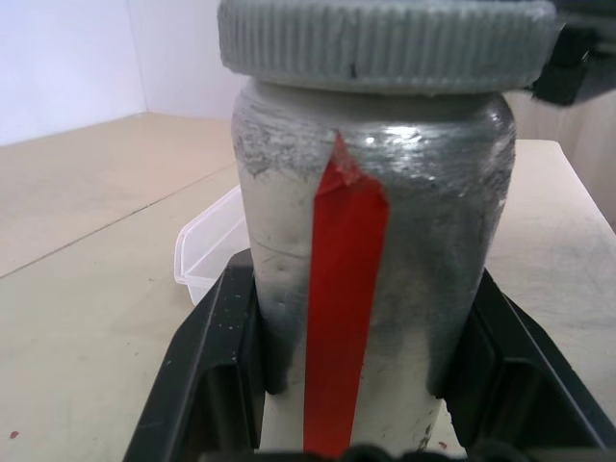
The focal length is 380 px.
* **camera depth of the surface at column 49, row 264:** 0.27 meters
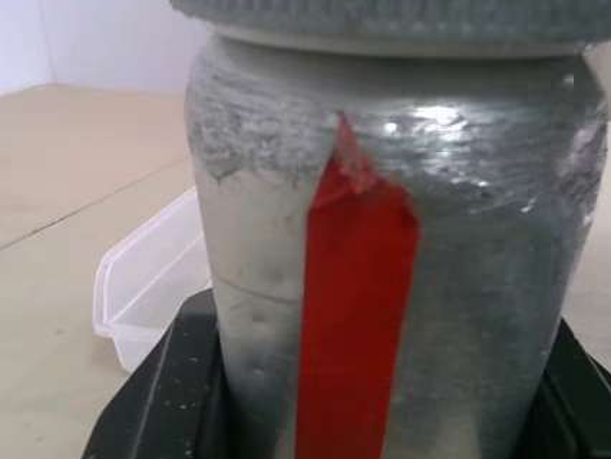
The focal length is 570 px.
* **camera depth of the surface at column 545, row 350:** 0.06 meters
